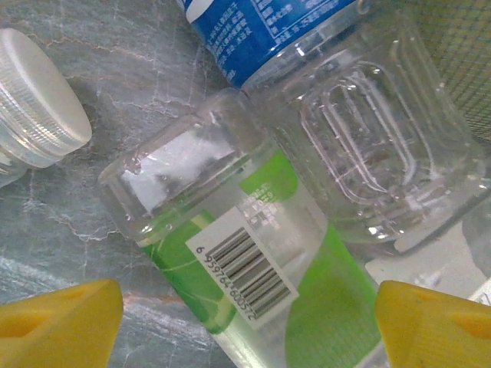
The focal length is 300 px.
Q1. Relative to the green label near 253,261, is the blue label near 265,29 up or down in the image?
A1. Up

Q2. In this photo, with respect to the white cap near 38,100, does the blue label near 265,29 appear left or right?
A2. Right

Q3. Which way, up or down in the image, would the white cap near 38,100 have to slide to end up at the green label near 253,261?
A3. Down

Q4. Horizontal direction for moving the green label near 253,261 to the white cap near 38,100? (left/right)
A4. Left

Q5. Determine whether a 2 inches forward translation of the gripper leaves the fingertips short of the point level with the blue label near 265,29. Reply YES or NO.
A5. NO

